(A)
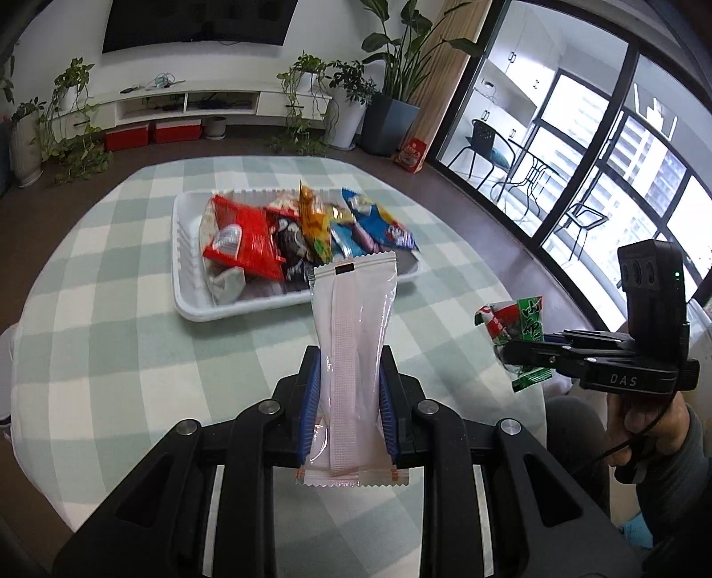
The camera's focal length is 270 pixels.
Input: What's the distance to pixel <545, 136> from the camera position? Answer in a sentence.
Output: The camera sees pixel <545, 136> at a depth of 249.7 cm.
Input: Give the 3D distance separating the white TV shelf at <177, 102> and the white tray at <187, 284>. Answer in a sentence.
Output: The actual distance between the white TV shelf at <177, 102> and the white tray at <187, 284> is close to 196.1 cm.
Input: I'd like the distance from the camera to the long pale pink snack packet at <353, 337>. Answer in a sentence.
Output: The depth at the long pale pink snack packet at <353, 337> is 11.4 cm.
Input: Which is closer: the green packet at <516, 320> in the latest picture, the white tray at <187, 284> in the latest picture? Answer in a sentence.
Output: Between the green packet at <516, 320> in the latest picture and the white tray at <187, 284> in the latest picture, the one more in the foreground is the green packet.
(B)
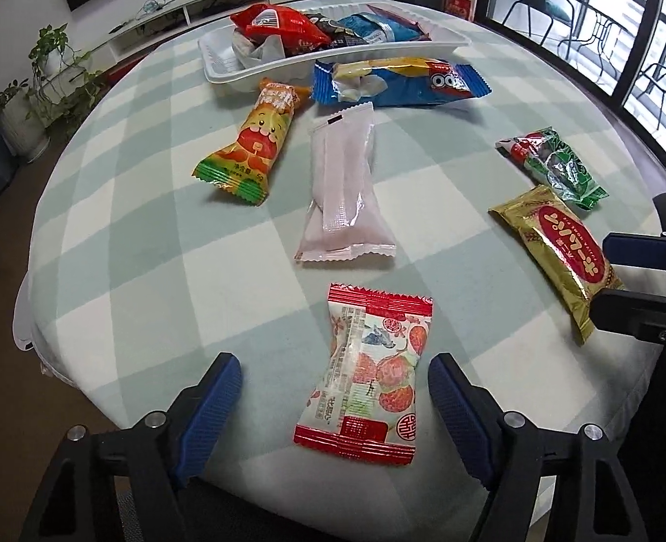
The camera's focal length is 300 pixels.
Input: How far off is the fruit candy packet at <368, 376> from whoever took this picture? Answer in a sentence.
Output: From the viewpoint of this photo, the fruit candy packet at <368, 376> is 10.4 cm away.
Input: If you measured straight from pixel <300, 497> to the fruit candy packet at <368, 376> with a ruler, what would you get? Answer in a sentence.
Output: distance from pixel <300, 497> to the fruit candy packet at <368, 376> is roughly 5.9 cm
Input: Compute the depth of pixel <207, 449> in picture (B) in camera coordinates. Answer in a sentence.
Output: Pixel <207, 449> in picture (B) sits 7.4 cm from the camera.
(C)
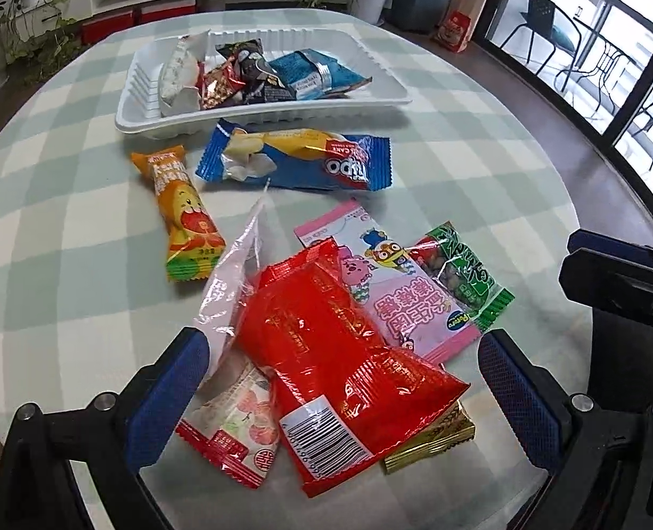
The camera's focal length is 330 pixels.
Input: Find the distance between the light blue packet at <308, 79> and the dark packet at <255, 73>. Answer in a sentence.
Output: As the crow flies, the light blue packet at <308, 79> to the dark packet at <255, 73> is 5.0 cm.
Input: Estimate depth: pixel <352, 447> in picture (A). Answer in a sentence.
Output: Pixel <352, 447> in picture (A) sits 9.2 cm from the camera.
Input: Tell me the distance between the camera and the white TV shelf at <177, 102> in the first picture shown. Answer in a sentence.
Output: The photo places the white TV shelf at <177, 102> in the first picture shown at a depth of 131.3 cm.
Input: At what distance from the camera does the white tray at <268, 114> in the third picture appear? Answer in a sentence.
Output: The depth at the white tray at <268, 114> in the third picture is 25.5 cm.
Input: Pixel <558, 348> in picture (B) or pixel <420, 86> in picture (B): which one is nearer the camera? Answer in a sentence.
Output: Looking at pixel <558, 348> in picture (B) and pixel <420, 86> in picture (B), the camera sits closer to pixel <558, 348> in picture (B).
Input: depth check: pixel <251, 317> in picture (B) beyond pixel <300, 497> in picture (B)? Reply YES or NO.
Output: YES
